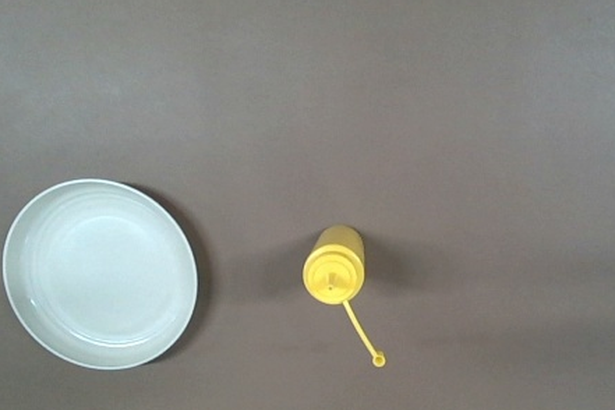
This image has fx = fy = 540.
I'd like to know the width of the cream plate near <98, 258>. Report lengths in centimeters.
19.7cm
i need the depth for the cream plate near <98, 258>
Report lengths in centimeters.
55.8cm
